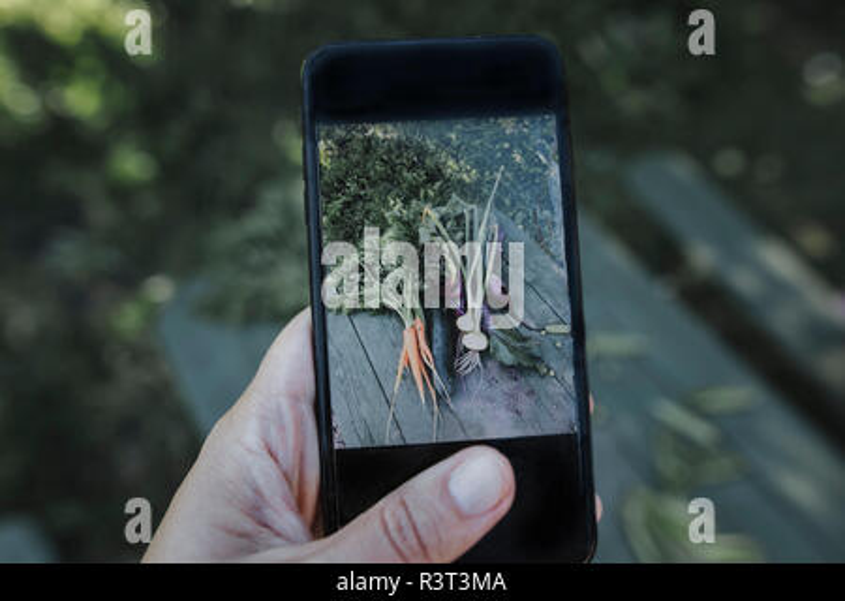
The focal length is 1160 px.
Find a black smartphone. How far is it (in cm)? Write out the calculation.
Position in the image: (449, 280)
Opposite edges: (415, 44), (487, 558)
Span in the image = √((487 - 415)² + (558 - 44)²) = 519 px
Physical span ≈ 13.6 cm
Depth = focal length × physical span / span in the image = 1160 × 13.6 / 519 = 30.4 cm
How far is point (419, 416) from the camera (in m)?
0.302
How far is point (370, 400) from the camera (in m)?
0.304
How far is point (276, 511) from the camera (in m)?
0.313
